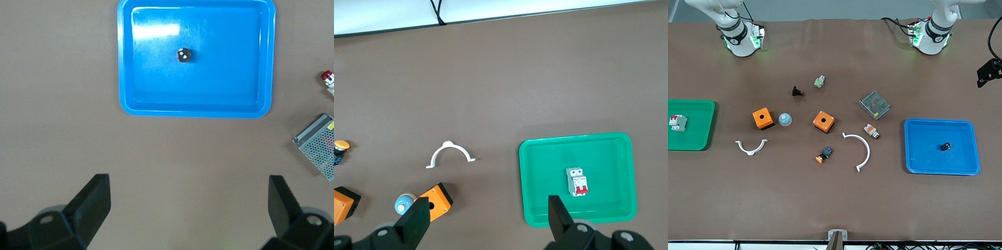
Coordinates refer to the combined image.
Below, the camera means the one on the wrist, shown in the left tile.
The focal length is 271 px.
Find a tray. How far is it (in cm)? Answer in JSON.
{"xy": [140, 92], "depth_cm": 62.2}
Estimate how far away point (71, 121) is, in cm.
63.6
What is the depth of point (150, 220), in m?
0.668
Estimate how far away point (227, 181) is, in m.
0.649
